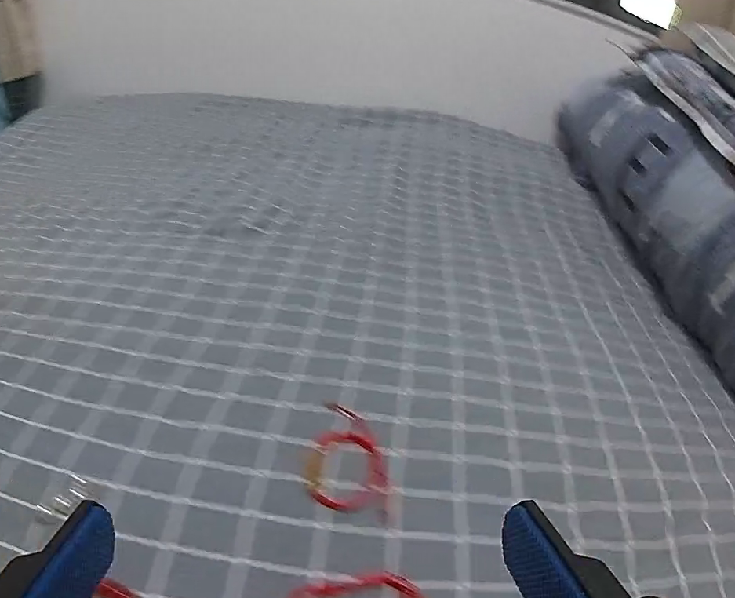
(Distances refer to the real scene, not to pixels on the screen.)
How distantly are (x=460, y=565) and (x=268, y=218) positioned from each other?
0.554m

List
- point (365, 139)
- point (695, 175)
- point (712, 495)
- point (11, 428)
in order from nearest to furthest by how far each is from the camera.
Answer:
point (11, 428) → point (712, 495) → point (695, 175) → point (365, 139)

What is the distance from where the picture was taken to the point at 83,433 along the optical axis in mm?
324

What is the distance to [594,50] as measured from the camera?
3.232 ft

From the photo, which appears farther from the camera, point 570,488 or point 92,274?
point 92,274

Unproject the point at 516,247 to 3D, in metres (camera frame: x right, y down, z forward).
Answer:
(0.237, -0.086, 0.744)

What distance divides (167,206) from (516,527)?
2.380ft

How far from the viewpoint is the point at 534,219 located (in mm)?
842

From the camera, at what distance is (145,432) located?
33.9 cm

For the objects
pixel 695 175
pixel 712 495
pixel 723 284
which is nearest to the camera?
pixel 712 495

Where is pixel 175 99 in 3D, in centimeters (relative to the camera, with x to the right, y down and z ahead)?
(-46.4, -52.2, 108.0)

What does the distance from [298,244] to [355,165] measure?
1.065ft

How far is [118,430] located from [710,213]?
2.523ft

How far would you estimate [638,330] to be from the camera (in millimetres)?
601

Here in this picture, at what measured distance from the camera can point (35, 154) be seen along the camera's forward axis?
854 mm

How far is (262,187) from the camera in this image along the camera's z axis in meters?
0.796

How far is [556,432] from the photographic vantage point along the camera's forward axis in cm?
40.7

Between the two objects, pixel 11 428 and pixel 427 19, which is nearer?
pixel 11 428

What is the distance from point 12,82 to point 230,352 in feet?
4.025

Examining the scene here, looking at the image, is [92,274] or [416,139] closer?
[92,274]

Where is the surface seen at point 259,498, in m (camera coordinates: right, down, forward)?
(-0.074, 0.137, 0.306)

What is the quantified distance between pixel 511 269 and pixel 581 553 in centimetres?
44.3

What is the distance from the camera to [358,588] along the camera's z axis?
0.860 ft
